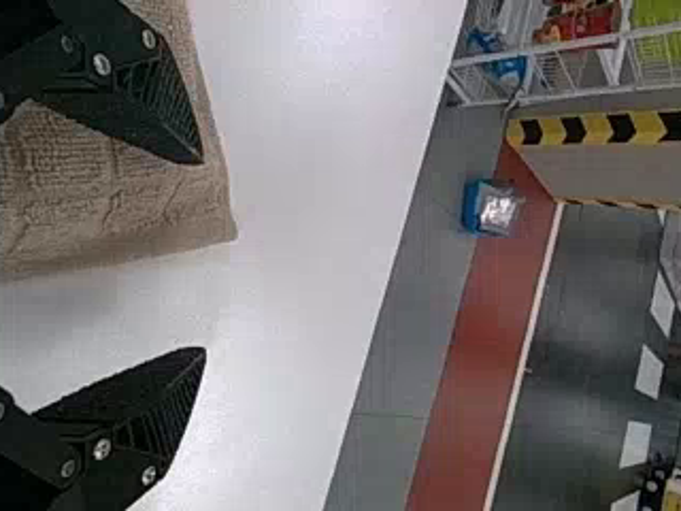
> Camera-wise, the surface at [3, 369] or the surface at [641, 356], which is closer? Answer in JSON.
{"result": "surface at [3, 369]"}
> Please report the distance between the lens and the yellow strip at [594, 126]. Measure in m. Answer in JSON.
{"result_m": 1.84}
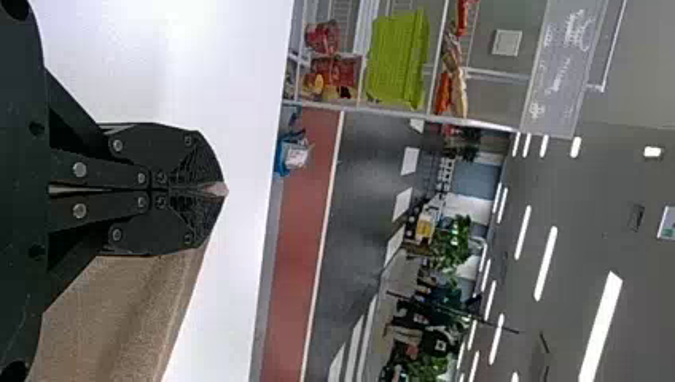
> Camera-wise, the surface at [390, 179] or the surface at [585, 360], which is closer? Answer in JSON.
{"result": "surface at [585, 360]"}
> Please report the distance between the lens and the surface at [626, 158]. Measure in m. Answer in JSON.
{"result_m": 3.69}
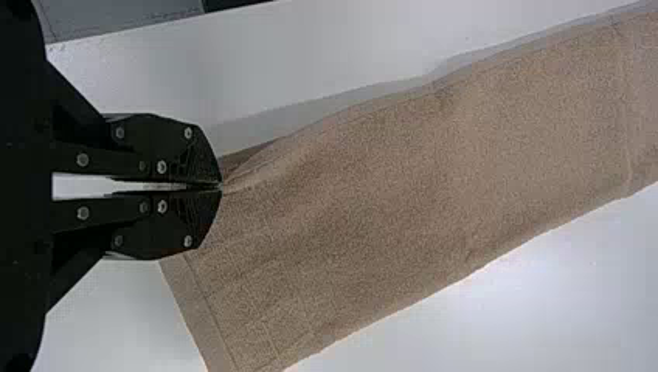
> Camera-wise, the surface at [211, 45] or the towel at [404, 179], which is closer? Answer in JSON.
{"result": "surface at [211, 45]"}
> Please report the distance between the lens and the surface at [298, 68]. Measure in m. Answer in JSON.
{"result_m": 0.24}
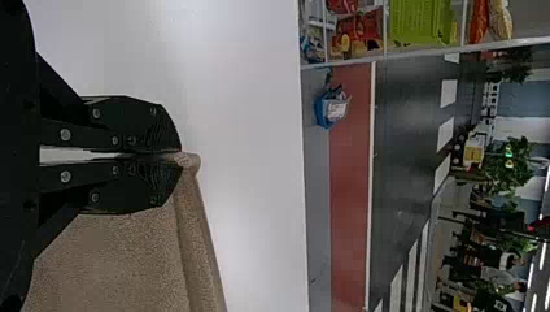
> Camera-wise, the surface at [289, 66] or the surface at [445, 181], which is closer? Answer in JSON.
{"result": "surface at [289, 66]"}
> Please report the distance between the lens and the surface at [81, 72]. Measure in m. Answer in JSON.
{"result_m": 0.22}
